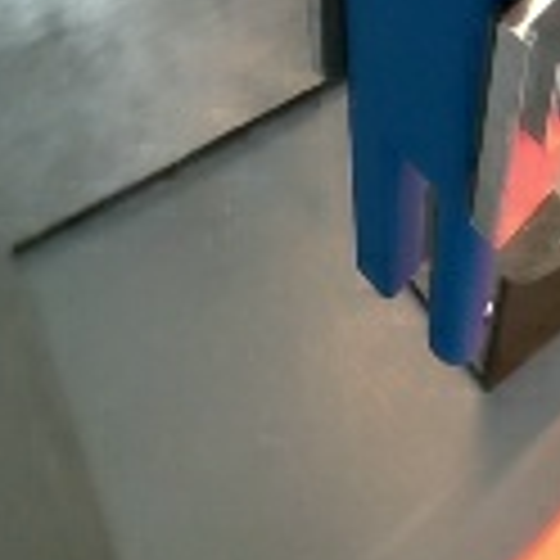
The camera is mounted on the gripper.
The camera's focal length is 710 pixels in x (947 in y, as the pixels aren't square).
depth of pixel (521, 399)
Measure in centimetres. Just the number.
39.7
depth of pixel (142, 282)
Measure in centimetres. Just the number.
46.2
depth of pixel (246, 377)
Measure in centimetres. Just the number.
42.0
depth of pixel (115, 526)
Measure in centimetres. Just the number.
38.1
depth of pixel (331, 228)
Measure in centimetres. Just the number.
47.4
